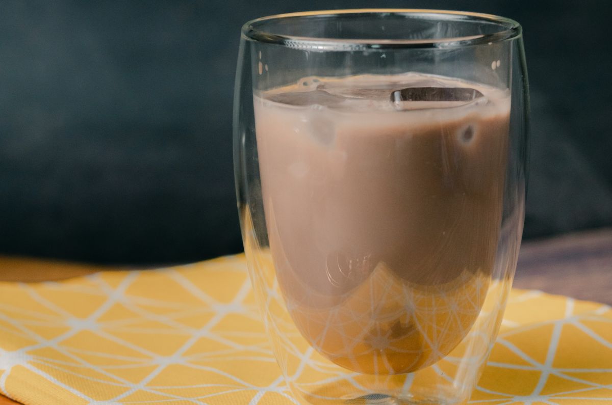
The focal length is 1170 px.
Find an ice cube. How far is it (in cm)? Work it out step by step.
Pixel: (435, 94)
Edges: (391, 94), (483, 94)
Span in the image = 483 − 391 = 92 px
True span ≈ 2.6 cm
Distance from the camera = focal length × true span ÷ span in the image = 1170 × 2.6 ÷ 92 = 33.1 cm
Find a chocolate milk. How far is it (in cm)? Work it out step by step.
Pixel: (383, 210)
Edges: (381, 78), (386, 371)
Span in the image = √((386 − 381)² + (371 − 78)²) = 293 px
True span ≈ 8.7 cm
Distance from the camera = focal length × true span ÷ span in the image = 1170 × 8.7 ÷ 293 = 34.7 cm
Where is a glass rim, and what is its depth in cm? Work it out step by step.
Pixel: (371, 43)
Edges: (241, 33), (520, 28)
Span in the image = √((520 − 241)² + (33 − 28)²) = 279 px
True span ≈ 8.2 cm
Distance from the camera = focal length × true span ÷ span in the image = 1170 × 8.2 ÷ 279 = 34.4 cm
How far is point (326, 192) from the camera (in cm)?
34.2
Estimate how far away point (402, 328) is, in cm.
35.6
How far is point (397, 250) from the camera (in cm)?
34.5
